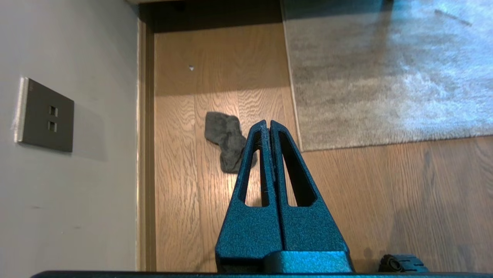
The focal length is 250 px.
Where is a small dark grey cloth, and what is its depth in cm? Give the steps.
Location: (223, 130)
Endpoints: (223, 171), (226, 114)
Apparent size = sqrt((226 - 223)^2 + (171 - 114)^2) = 57 px
Real size ≈ 15.2 cm
Distance = focal length * real size / apparent size = 250 * 15.2 / 57 = 66.7 cm
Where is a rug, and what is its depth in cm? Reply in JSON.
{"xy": [391, 58], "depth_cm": 73.1}
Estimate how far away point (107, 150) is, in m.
0.496
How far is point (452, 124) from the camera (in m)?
0.691
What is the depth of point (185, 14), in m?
0.783
